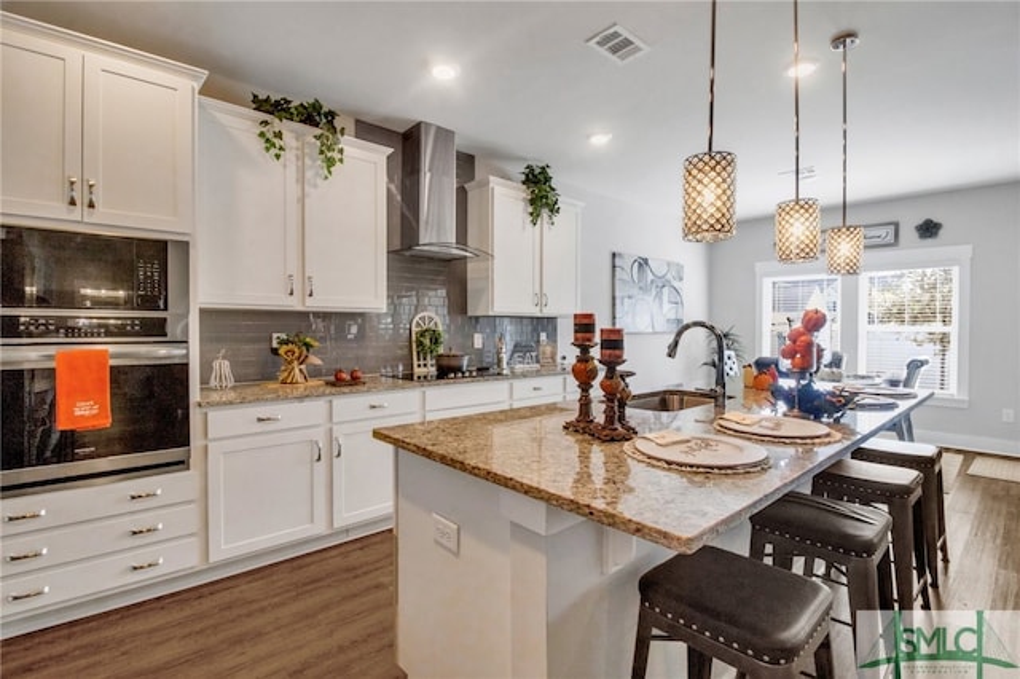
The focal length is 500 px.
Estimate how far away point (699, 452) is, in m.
1.33
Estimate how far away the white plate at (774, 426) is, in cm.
163.8
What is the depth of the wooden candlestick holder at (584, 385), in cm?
157.9
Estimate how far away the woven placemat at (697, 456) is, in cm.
124.6
